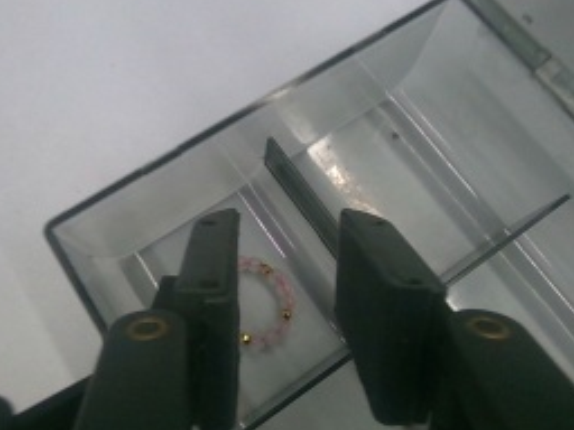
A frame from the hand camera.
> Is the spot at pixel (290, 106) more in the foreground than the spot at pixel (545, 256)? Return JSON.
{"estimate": true}
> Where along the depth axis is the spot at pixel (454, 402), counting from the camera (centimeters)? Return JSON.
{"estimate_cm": 6.5}
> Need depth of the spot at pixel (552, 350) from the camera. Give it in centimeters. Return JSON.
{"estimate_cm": 15.1}
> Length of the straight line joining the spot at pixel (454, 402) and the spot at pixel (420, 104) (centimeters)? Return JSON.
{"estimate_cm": 12.6}
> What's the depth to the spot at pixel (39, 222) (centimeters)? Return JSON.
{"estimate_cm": 14.8}
